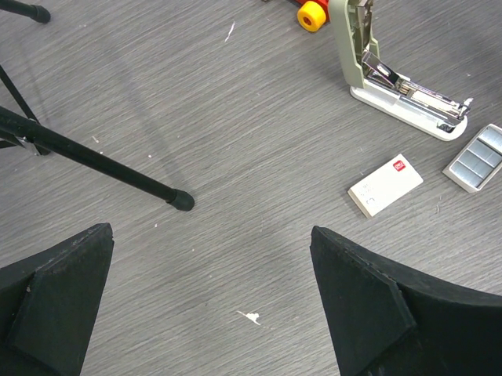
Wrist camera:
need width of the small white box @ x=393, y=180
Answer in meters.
The small white box @ x=393, y=180: about 0.030m.
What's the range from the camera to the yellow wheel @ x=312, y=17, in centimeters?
Around 32.9cm.
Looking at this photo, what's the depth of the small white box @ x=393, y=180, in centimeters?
The small white box @ x=393, y=180 sits about 29.4cm away.
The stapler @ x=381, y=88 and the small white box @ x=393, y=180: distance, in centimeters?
About 8.3cm, straight-line.
